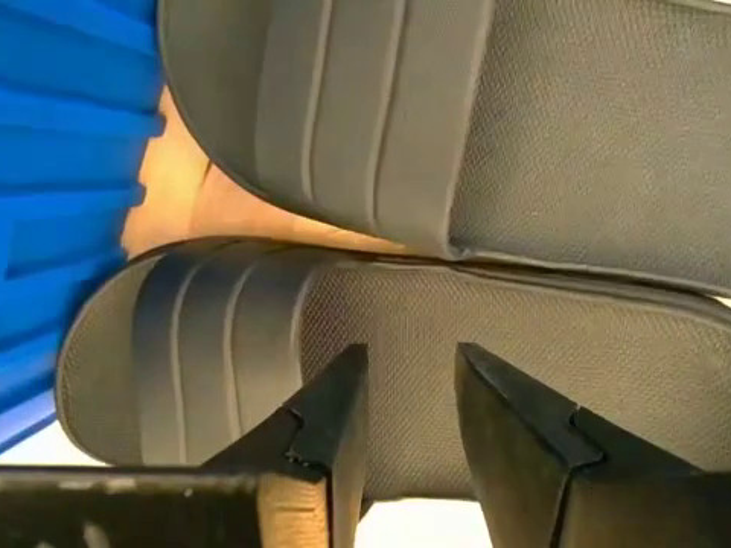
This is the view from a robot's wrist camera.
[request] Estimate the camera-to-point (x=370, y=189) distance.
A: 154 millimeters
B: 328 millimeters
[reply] A
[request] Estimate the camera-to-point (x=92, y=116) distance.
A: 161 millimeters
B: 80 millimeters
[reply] A
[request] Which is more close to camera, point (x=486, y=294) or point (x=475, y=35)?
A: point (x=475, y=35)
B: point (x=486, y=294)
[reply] A
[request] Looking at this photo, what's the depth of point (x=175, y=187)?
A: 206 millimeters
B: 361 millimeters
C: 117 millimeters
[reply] A
